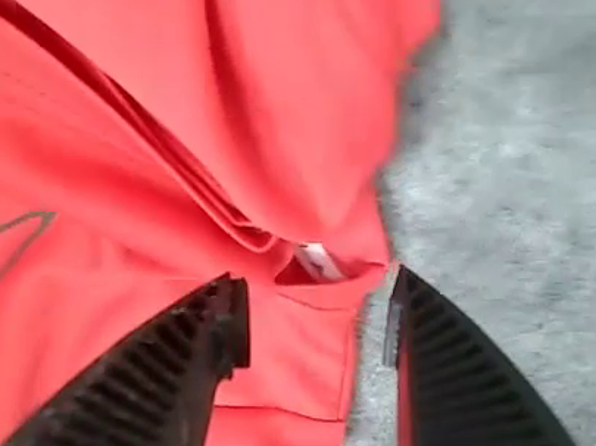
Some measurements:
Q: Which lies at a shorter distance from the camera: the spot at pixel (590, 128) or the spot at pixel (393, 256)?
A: The spot at pixel (590, 128).
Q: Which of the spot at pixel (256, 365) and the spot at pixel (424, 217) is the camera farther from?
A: The spot at pixel (256, 365).
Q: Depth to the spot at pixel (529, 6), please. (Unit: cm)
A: About 15.2 cm.
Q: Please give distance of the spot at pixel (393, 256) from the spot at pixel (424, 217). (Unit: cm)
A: About 1.6 cm.
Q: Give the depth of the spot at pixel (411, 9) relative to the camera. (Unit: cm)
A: About 14.9 cm.
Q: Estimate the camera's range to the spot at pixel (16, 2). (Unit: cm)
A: About 14.7 cm.
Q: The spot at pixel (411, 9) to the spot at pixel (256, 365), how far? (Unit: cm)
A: About 12.8 cm.
